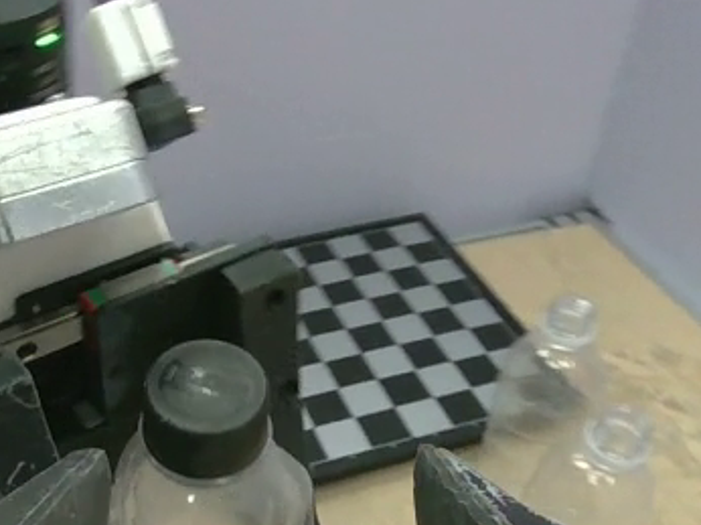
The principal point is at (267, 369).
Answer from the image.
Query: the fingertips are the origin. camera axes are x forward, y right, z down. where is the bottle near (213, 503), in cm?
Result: 5.1, -1.2, 1.6
